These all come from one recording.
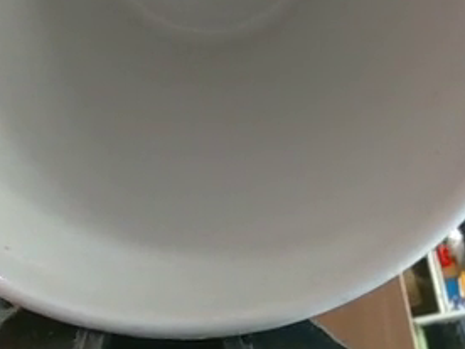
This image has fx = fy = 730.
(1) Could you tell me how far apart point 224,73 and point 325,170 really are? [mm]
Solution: 31
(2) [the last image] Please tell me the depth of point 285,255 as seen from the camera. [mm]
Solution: 96
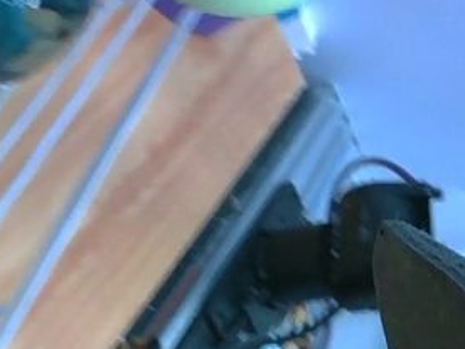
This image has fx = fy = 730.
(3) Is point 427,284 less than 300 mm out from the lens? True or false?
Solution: true
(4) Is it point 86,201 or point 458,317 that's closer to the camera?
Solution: point 458,317
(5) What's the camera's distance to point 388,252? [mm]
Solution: 143
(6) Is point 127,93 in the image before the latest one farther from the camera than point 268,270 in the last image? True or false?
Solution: false
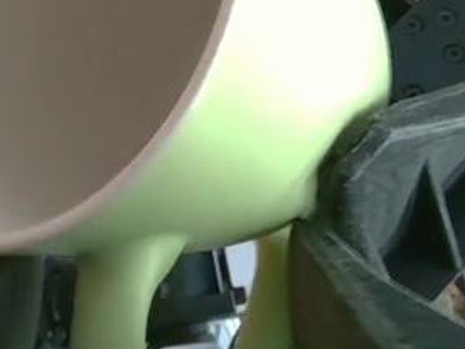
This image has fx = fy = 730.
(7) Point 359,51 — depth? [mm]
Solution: 126
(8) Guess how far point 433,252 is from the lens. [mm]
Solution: 185
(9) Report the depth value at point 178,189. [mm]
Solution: 100
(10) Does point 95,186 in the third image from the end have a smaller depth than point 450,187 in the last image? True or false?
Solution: true
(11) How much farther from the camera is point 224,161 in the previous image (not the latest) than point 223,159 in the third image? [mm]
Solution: 513
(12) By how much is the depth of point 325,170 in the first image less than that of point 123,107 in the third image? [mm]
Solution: 35
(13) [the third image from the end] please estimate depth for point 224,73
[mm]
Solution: 124
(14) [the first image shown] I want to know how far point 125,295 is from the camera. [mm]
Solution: 91
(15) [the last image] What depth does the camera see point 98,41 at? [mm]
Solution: 140
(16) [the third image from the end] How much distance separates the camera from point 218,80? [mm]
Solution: 123
